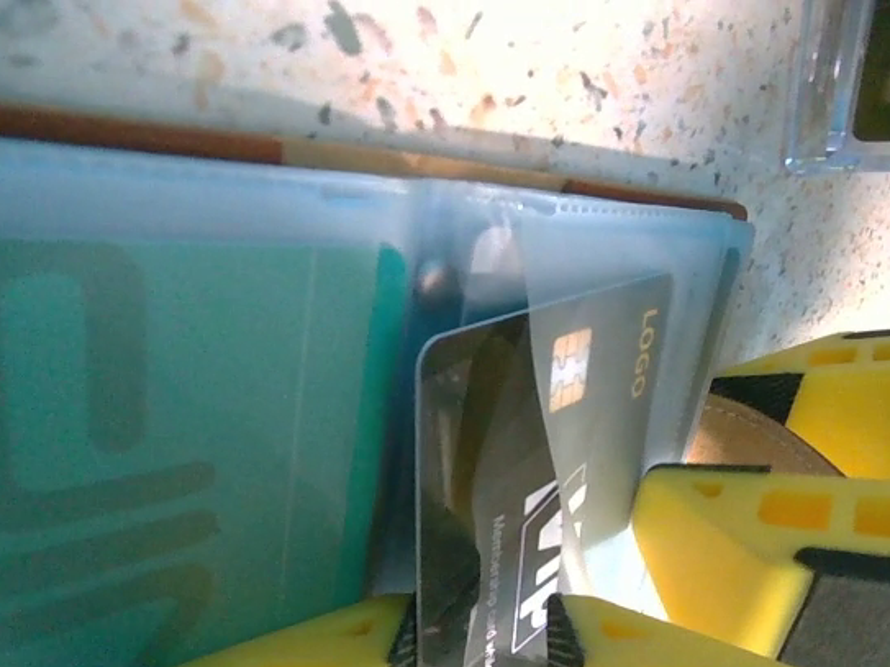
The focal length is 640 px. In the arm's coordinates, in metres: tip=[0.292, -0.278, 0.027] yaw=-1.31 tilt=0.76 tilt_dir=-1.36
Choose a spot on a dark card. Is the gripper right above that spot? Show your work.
Dark card: pixel (518, 543)
Going straight down, the gripper lands at: (479, 621)
Gap right in the image ≈ 0.009 m
Gap up in the image ≈ 0.009 m
Image right, in the arm's axes = (cos(yaw), sin(yaw)) = (cos(-1.31), sin(-1.31)) = (0.258, -0.966)
Image up, in the arm's axes = (-sin(yaw), cos(yaw)) = (0.966, 0.258)
Move = gap right * image right + gap up * image up = 0.009 * (0.258, -0.966) + 0.009 * (0.966, 0.258) = (0.011, -0.006) m
Target = tip + move = (0.292, -0.278) + (0.011, -0.006) = (0.303, -0.284) m
Distance to move = sqrt(0.011^2 + (-0.006)^2) = 0.013 m
Lined up (within 0.02 m)? 0.013 < 0.02, so yes
